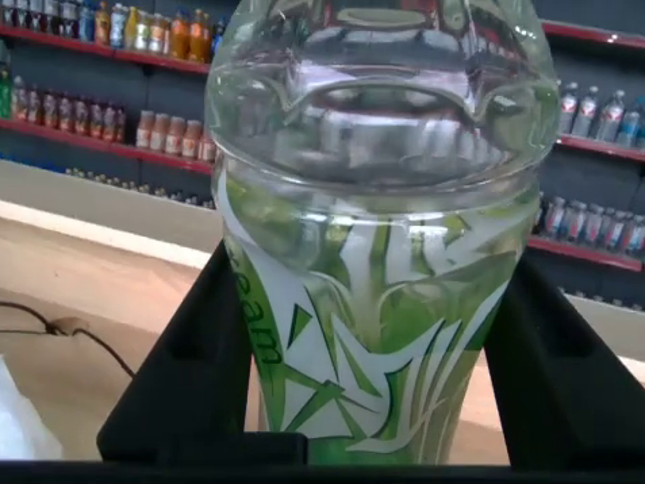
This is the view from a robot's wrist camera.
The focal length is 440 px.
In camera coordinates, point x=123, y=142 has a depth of 203.3 centimetres.
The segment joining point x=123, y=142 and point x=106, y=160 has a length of 25.9 centimetres.
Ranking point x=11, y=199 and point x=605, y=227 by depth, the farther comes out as point x=605, y=227.
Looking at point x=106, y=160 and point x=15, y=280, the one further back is point x=106, y=160.
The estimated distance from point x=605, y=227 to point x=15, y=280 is 196.1 centimetres.
